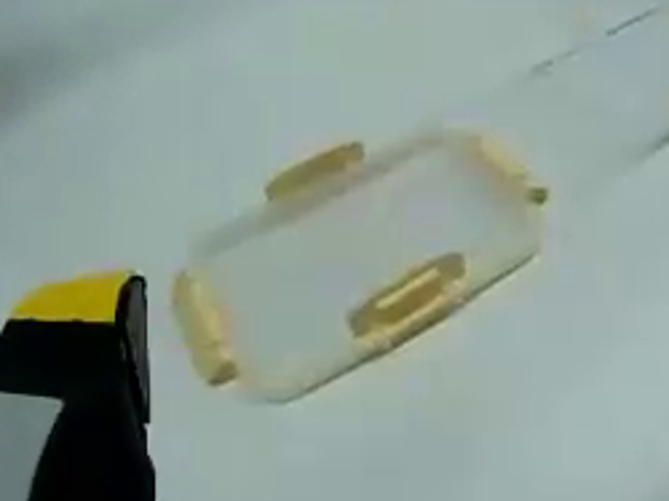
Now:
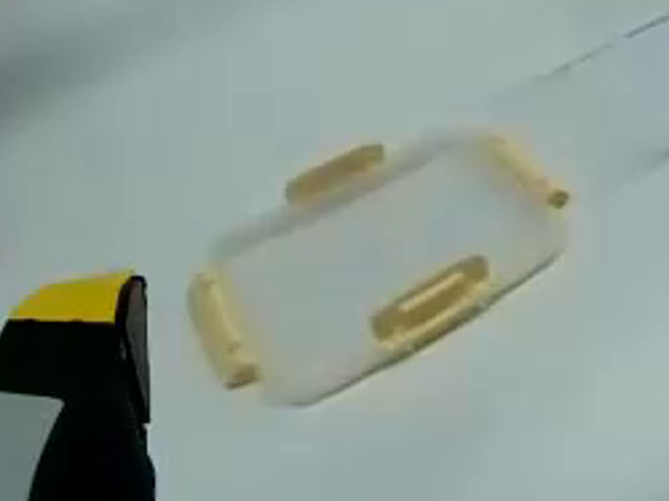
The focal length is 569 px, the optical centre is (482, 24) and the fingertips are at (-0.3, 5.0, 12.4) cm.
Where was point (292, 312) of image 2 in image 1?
[271, 310]
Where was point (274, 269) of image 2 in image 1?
[254, 267]
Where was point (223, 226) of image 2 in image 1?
[205, 224]
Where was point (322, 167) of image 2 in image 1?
[302, 165]
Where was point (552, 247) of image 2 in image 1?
[531, 244]
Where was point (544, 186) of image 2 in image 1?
[523, 183]
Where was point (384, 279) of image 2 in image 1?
[361, 276]
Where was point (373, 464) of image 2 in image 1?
[352, 460]
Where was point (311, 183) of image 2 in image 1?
[291, 181]
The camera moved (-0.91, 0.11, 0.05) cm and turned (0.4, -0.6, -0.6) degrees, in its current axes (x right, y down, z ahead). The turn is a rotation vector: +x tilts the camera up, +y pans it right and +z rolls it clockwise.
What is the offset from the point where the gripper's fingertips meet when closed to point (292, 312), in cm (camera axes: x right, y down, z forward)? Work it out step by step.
Match in image 1: (271, 310)
Lens distortion: too large to triangulate
Estimated depth: about 24.0 cm
Right of the camera: about -9.2 cm
Down from the camera: about 14.0 cm
Offset = (right, down, depth) - fingertips = (-9.2, 14.0, 24.0) - (-0.3, 5.0, 12.4) = (-8.9, 9.0, 11.6) cm
If I closed now, would that point be between the fingertips? no
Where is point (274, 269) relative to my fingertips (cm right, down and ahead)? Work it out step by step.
Match in image 1: (254, 267)
Lens distortion: too large to triangulate
Estimated depth: about 26.2 cm
Right of the camera: about -10.8 cm
Down from the camera: about 12.7 cm
Offset = (right, down, depth) - fingertips = (-10.8, 12.7, 26.2) - (-0.3, 5.0, 12.4) = (-10.5, 7.7, 13.8) cm
If I closed now, would that point be between the fingertips? no
